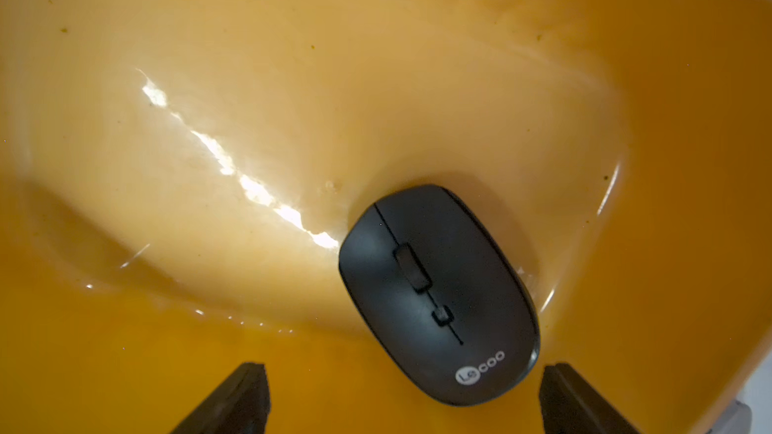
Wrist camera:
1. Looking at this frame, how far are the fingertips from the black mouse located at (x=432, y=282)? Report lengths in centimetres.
Around 3.6 centimetres to the black mouse located at (x=432, y=282).
